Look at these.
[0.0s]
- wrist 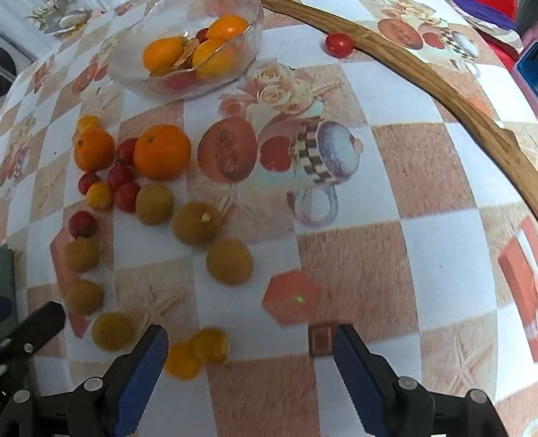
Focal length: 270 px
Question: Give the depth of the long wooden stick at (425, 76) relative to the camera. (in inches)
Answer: 6.4

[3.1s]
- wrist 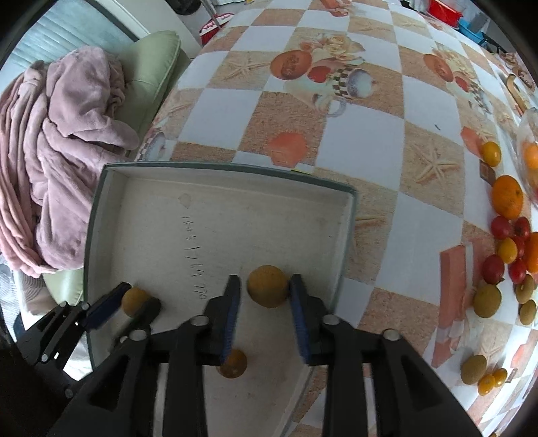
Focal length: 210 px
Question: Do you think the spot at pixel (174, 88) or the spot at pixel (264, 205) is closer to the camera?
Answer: spot at pixel (264, 205)

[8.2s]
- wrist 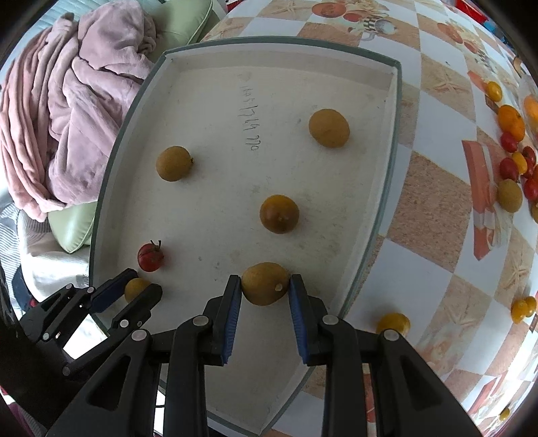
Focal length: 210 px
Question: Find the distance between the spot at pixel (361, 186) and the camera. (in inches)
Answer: 4.6

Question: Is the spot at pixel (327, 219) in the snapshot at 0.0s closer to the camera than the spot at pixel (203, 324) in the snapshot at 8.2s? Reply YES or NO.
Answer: NO.

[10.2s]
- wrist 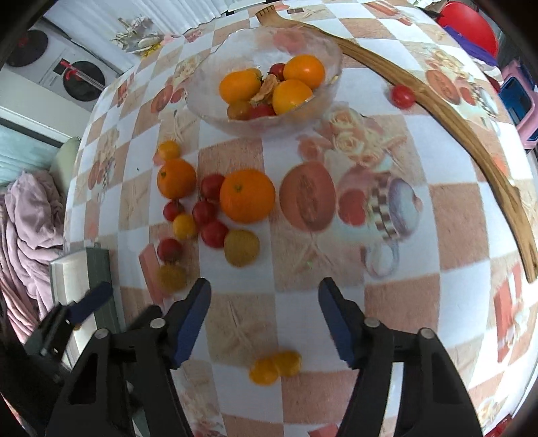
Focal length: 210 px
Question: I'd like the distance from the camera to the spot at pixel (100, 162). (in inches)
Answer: 10.0

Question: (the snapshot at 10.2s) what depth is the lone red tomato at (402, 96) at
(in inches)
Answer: 4.5

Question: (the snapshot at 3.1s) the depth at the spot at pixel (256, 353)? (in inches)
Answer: 5.0

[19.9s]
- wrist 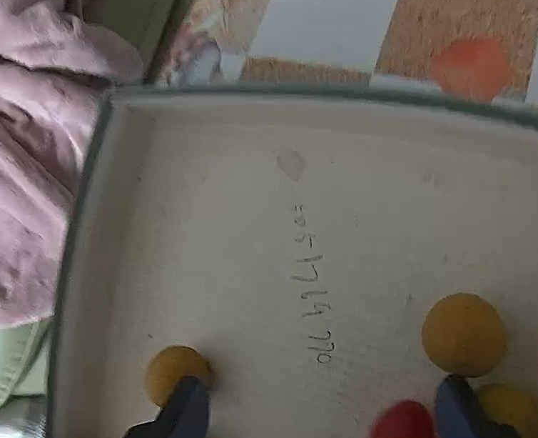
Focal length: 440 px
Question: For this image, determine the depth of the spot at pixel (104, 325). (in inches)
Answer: 8.3

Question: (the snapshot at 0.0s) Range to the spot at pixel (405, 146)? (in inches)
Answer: 6.3

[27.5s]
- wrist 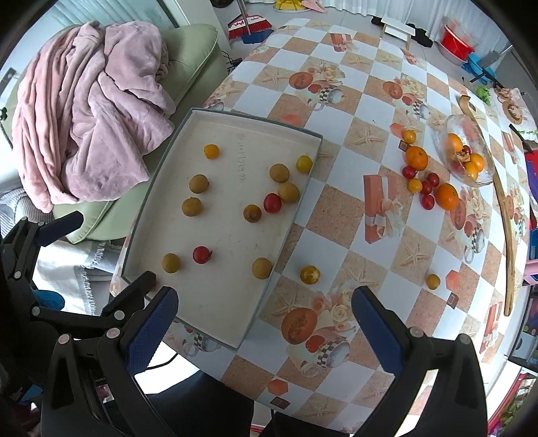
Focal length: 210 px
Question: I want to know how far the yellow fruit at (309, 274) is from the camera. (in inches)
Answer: 9.2

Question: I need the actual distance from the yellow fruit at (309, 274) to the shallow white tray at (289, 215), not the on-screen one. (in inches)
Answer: 3.1

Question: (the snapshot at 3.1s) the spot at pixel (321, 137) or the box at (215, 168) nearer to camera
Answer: box at (215, 168)

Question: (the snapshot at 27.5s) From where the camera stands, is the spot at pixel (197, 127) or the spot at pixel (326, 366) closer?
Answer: spot at pixel (326, 366)

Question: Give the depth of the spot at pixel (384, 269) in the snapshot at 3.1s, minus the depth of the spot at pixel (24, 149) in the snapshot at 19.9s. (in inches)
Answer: -12.5

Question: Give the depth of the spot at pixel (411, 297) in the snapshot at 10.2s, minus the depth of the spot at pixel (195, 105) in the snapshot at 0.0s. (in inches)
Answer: -3.2

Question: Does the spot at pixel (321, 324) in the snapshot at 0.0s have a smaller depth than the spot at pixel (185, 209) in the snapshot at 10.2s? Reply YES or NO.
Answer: YES.

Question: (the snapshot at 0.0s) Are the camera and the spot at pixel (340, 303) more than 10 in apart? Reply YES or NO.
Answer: NO.

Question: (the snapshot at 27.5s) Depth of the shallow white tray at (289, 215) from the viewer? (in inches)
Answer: 10.4

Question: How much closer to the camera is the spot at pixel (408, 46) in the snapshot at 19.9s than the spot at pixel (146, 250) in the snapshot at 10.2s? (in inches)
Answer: 1.0

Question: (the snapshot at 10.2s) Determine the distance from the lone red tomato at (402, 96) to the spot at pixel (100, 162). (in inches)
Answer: 16.2

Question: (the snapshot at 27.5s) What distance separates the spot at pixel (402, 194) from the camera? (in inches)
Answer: 9.4

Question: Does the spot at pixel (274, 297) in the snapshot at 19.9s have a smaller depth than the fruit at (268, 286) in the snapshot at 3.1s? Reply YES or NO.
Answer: NO.

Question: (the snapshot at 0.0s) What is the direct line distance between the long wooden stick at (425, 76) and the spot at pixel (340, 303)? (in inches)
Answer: 7.0

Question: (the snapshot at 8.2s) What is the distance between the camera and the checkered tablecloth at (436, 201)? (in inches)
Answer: 4.1

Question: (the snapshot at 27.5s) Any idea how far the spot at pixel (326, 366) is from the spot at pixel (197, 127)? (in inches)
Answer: 16.2

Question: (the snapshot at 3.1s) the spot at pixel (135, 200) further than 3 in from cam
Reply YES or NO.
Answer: YES.

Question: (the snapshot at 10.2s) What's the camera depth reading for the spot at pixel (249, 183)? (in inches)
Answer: 5.1

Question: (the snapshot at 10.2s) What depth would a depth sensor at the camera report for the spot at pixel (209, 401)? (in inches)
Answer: 5.8

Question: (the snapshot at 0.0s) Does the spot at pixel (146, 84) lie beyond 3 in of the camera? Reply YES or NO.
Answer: YES.

